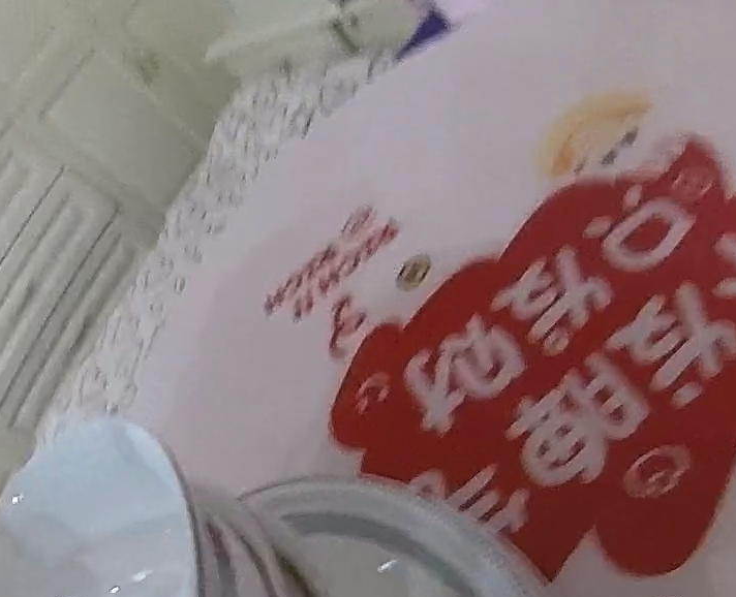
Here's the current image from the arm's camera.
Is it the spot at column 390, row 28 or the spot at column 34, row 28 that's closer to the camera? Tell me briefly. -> The spot at column 390, row 28 is nearer the lens.
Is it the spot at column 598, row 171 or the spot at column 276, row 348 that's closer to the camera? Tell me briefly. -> The spot at column 598, row 171 is nearer the lens.
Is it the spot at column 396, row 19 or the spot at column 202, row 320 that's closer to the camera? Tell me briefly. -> The spot at column 202, row 320 is nearer the lens.
